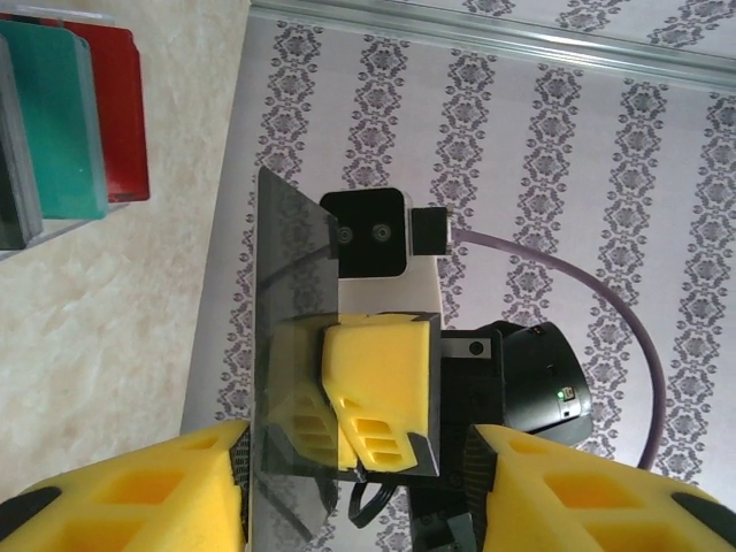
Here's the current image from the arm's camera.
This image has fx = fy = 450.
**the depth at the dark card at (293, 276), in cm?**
That's 10.3 centimetres.

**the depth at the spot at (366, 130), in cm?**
That's 68.5 centimetres.

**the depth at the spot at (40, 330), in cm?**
That's 30.8 centimetres.

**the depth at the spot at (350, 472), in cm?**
That's 16.3 centimetres.

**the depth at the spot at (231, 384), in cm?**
That's 66.8 centimetres.

